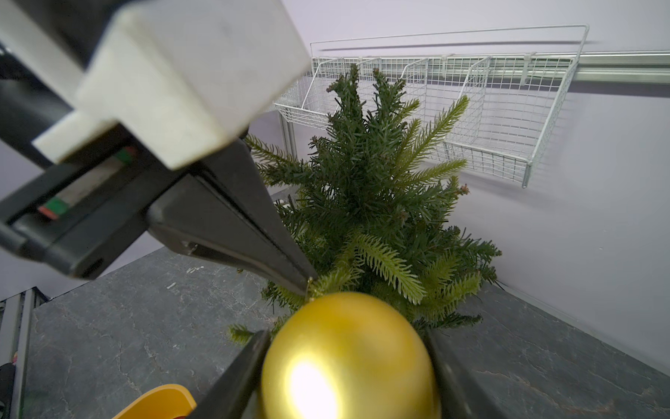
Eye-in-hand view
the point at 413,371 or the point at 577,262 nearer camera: The point at 413,371.
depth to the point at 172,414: 36cm.
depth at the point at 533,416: 34cm.
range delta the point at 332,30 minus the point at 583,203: 23cm.
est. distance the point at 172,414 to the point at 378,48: 70cm.
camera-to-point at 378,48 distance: 54cm.
